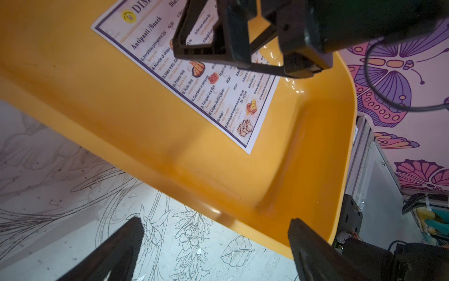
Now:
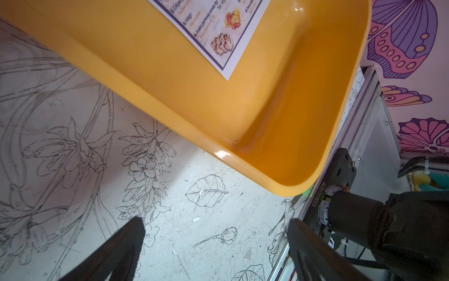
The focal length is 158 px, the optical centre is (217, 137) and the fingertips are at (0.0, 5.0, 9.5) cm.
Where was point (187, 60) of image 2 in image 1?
[220, 146]
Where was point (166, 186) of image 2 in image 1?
[206, 252]
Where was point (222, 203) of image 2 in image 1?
[249, 261]
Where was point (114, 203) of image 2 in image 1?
[168, 272]
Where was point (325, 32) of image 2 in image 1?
[322, 108]
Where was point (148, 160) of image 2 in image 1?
[193, 230]
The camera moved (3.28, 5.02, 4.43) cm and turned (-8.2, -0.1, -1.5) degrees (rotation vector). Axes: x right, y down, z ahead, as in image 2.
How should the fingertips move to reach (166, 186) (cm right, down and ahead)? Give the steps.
Same point in image 1: (206, 252)
Lens distortion: small
Corrected for the turn = (206, 252) rotated by (8.2, 0.1, 1.5) degrees = (205, 220)
Disparity in x = 205 - 166 = 39 px
Pixels from centre = 205 - 217 = -12 px
Depth = (focal length × move right - pixels from centre × move ahead) / disparity = (158 × 3.28 - (-12) × 4.43) / 39 = (518.24 - (-53.16)) / 39 = 571.4 / 39 = 14.7 cm
Right of the camera ≈ -4.7 cm
Down from the camera ≈ 4.3 cm
Offset = (right, down, depth) - fingertips = (-4.7, 4.3, 14.7) - (0.0, 5.0, 9.5) = (-4.7, -0.7, 5.2) cm
Between the fingers? no
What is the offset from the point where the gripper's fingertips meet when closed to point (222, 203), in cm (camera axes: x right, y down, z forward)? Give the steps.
Same point in image 1: (249, 261)
Lens distortion: small, but non-square pixels can throw off triangulation
Depth ≈ 17.6 cm
Right of the camera ≈ 0.5 cm
Down from the camera ≈ 6.8 cm
Offset = (right, down, depth) - fingertips = (0.5, 6.8, 17.6) - (0.0, 5.0, 9.5) = (0.5, 1.8, 8.1) cm
Between the fingers? no
